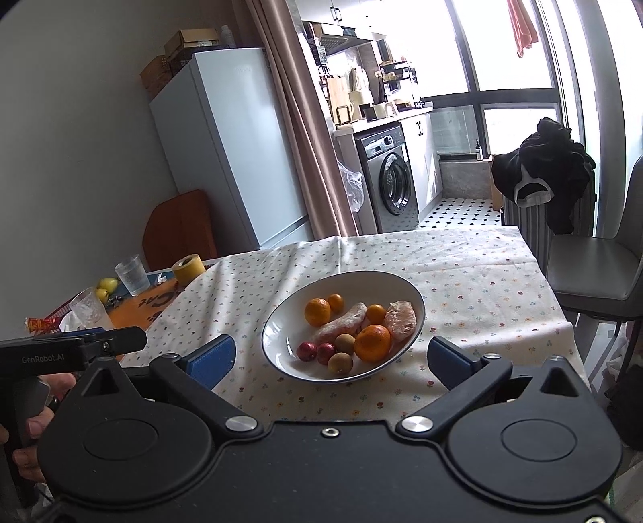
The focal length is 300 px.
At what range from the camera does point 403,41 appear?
7.394ft

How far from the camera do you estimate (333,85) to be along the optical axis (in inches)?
62.15

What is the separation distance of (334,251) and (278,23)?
1.209m

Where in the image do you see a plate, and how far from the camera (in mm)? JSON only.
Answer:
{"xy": [277, 322], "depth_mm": 407}

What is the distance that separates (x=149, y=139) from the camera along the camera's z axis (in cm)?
123.6

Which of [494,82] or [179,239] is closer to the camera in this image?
[179,239]

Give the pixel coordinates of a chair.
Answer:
(595, 278)

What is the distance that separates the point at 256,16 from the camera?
102.2 centimetres

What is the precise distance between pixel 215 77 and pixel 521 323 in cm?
124.4

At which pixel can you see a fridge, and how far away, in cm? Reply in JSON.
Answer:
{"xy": [229, 153], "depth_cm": 106.8}

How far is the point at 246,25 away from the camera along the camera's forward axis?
1.090 metres

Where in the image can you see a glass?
[132, 274]

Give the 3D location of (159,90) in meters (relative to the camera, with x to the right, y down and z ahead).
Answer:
(-0.832, -0.853, 1.102)

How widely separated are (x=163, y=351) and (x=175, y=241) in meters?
0.937

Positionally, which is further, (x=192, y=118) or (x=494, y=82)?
(x=494, y=82)

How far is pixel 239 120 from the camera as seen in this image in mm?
1079

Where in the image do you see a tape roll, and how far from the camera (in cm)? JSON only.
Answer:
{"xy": [187, 268], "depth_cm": 67.7}

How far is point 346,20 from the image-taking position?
65.06 inches

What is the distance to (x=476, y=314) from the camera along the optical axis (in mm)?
349

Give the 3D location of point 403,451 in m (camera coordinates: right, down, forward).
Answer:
(0.014, 0.036, 0.049)

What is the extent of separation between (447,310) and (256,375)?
26.3cm

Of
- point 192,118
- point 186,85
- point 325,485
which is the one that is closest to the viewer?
point 325,485

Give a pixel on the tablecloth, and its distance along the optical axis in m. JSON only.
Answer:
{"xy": [462, 282], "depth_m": 0.414}
